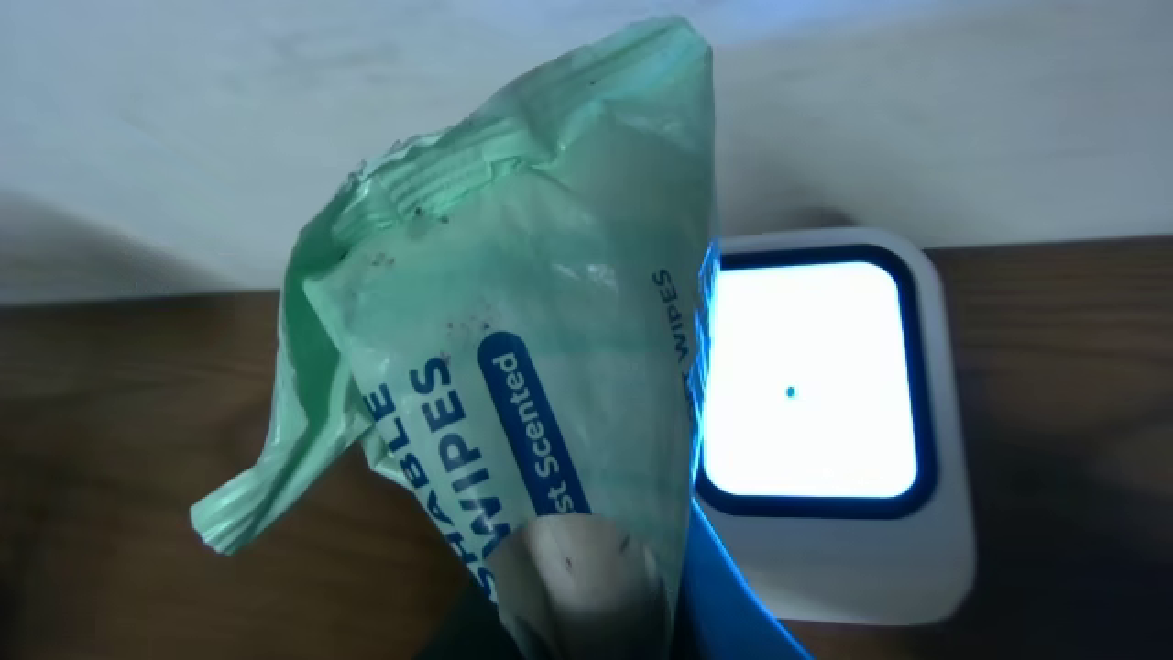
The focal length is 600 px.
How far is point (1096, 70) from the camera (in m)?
0.18
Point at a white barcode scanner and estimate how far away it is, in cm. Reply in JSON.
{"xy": [833, 492], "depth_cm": 17.3}
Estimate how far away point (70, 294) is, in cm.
42.7
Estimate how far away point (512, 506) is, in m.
0.06
